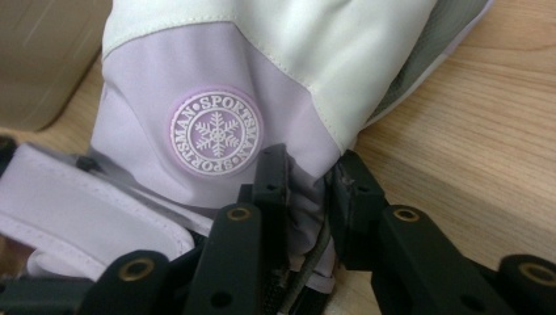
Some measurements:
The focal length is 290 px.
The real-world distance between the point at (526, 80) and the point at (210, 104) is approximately 11.9 centimeters.
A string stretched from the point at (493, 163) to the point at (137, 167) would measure 12.7 centimeters.
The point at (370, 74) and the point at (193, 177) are 6.2 centimeters apart.
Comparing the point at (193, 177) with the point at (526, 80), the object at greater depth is the point at (526, 80).
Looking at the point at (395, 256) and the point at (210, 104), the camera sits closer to the point at (395, 256).
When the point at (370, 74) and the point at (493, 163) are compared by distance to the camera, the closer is the point at (370, 74).
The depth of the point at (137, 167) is 9.0 centimeters.
